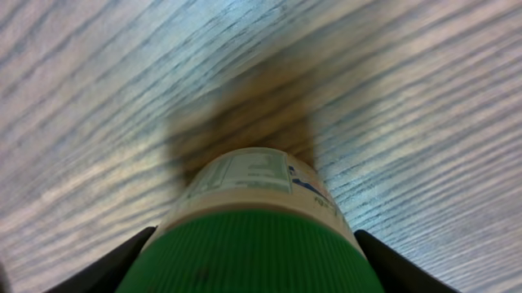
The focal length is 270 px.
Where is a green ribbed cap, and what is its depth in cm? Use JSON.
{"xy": [249, 251], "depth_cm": 5.7}
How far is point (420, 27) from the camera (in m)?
0.103
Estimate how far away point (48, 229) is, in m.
0.136
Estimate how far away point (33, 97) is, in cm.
11.4
